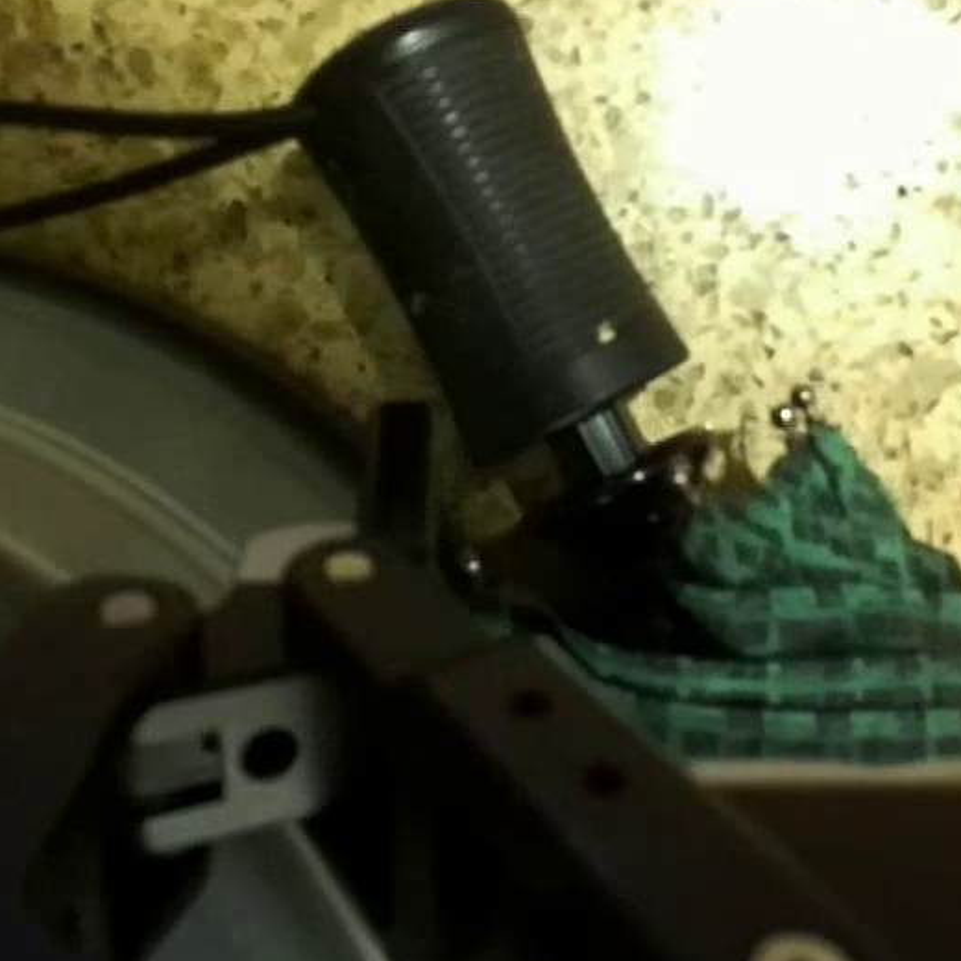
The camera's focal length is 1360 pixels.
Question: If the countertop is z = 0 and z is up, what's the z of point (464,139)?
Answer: Point (464,139) is 0.042 m above the countertop.

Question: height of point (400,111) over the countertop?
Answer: Relative to the countertop, the height of point (400,111) is 0.043 m.

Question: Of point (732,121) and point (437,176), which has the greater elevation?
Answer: The one that's higher is point (437,176).

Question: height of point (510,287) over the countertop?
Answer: Point (510,287) is 0.042 m above the countertop.

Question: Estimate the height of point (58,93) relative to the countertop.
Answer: Relative to the countertop, the height of point (58,93) is 0.000 m.

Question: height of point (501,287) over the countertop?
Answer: Measured up from the countertop, point (501,287) is at 0.042 m.

